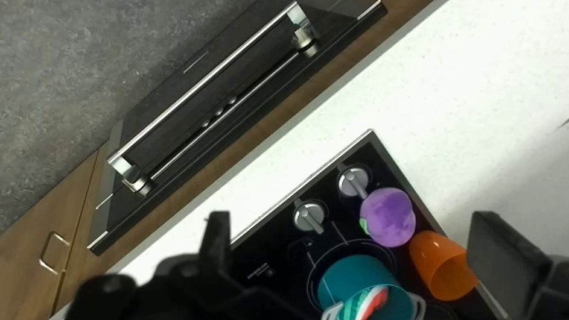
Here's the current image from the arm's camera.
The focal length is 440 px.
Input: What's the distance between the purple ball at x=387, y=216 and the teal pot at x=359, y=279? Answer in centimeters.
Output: roughly 9.4 centimeters
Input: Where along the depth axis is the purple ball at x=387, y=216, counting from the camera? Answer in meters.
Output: It's 0.547 meters away.
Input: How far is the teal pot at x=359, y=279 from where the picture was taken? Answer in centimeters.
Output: Roughly 57.3 centimeters.
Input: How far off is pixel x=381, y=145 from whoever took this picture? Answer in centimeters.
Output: 57.0 centimeters, roughly.
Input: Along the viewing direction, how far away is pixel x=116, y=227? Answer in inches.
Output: 26.1 inches, roughly.
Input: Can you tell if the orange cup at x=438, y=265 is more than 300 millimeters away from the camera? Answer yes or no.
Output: Yes.
